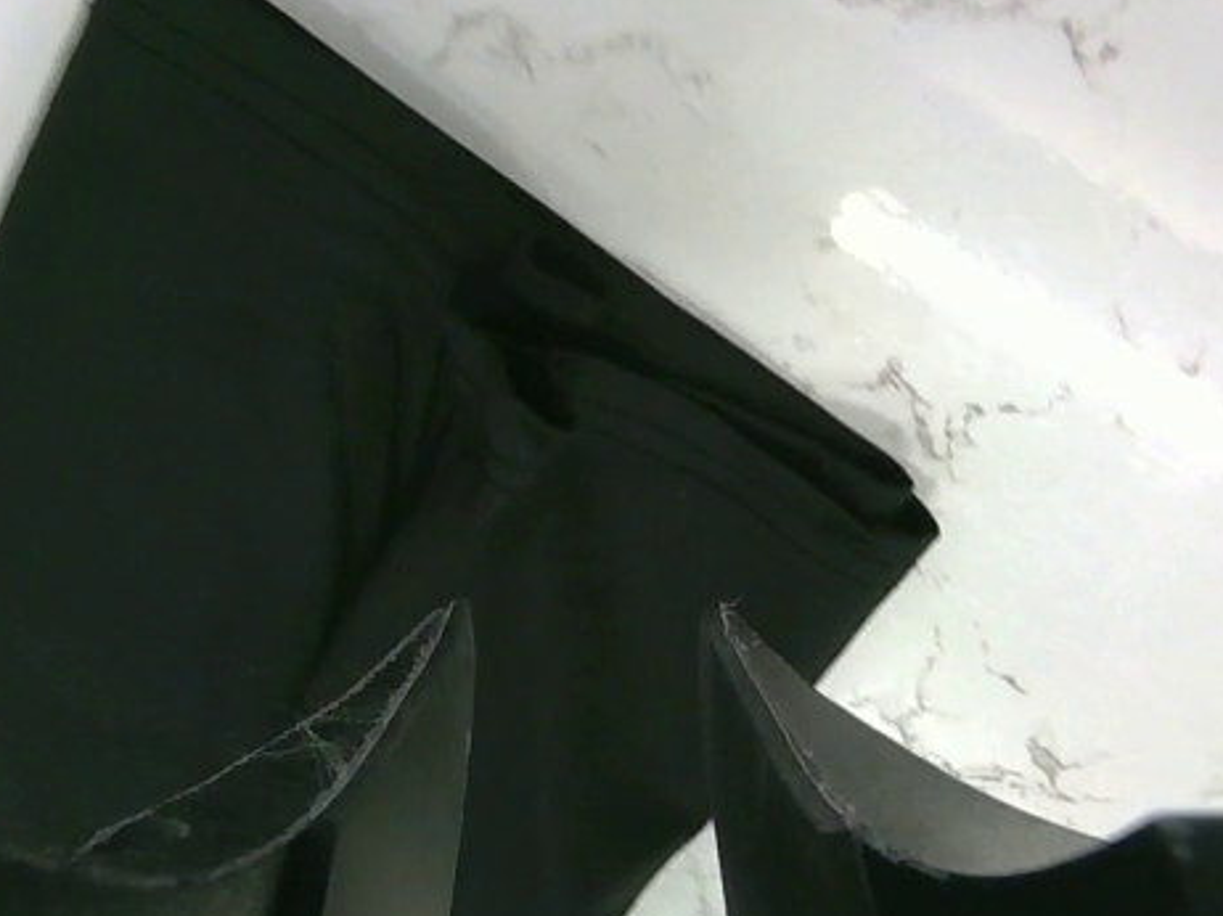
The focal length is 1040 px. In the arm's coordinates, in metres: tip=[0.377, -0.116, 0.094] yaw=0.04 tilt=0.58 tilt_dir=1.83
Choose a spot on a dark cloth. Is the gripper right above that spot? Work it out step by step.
Dark cloth: pixel (292, 387)
Going straight down, the gripper lands at: (637, 483)
Offset right in the image ≈ -0.077 m
Offset up in the image ≈ 0.018 m
Image right, in the arm's axes = (cos(yaw), sin(yaw)) = (cos(0.04), sin(0.04)) = (0.999, 0.040)
Image up, in the arm's axes = (-sin(yaw), cos(yaw)) = (-0.040, 0.999)
Move = offset right · image right + offset up · image up = -0.077 · (0.999, 0.040) + 0.018 · (-0.040, 0.999) = (-0.078, 0.015) m
Goal = tip + move = (0.377, -0.116) + (-0.078, 0.015) = (0.299, -0.101) m
Distance to move = √((-0.078)² + 0.015²) = 0.079 m
Lined up (within 0.02 m)? 0.079 ≥ 0.02, so no
